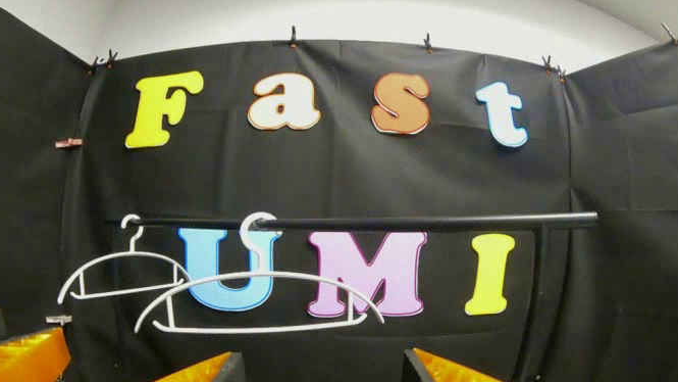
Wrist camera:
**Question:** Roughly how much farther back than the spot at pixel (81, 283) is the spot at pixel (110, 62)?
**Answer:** 53.3 cm

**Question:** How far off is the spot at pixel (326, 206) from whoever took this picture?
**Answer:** 97.0 cm

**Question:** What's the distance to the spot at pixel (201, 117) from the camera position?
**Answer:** 100.2 cm

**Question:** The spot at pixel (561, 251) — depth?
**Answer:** 96.8 cm

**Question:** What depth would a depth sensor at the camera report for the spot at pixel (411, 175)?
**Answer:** 100.2 cm

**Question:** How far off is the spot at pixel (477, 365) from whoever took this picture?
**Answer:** 88.2 cm

